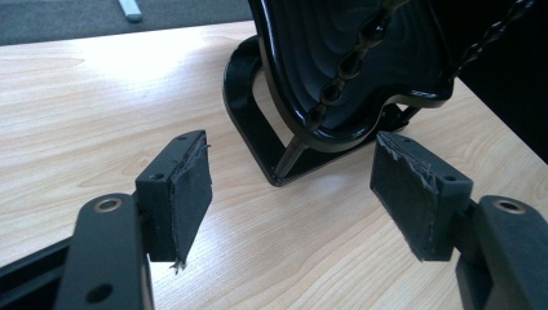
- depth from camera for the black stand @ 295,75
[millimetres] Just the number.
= 258
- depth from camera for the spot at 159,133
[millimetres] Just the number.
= 324
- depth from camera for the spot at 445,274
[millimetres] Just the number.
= 339
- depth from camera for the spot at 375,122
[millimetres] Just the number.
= 292
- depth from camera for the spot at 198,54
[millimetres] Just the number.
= 407
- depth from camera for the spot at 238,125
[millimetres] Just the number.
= 357
